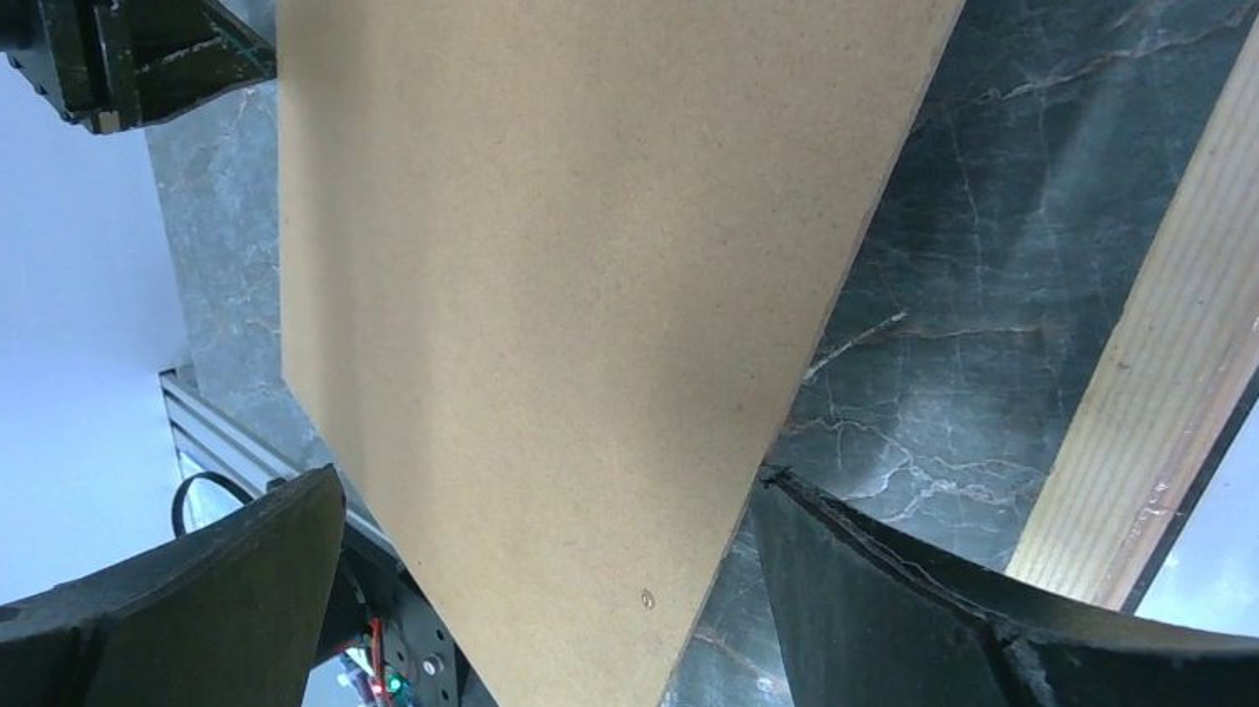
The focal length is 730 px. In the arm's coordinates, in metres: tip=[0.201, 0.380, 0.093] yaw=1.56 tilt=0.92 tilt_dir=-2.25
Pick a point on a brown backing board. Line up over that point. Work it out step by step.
Brown backing board: pixel (582, 172)
Spot straight below the gripper: (676, 423)
Offset right in the image ~ -0.044 m
Offset up in the image ~ 0.058 m
Image right, in the arm's axes = (cos(yaw), sin(yaw)) = (cos(1.56), sin(1.56)) = (0.011, 1.000)
Image up, in the arm's axes = (-sin(yaw), cos(yaw)) = (-1.000, 0.011)
Move = offset right * image right + offset up * image up = -0.044 * (0.011, 1.000) + 0.058 * (-1.000, 0.011) = (-0.058, -0.043) m
New position = tip + move = (0.201, 0.380) + (-0.058, -0.043) = (0.143, 0.337) m
Distance to move = sqrt((-0.058)**2 + (-0.043)**2) = 0.072 m
Lined up before moving (within 0.02 m)? 0.072 >= 0.02, so no
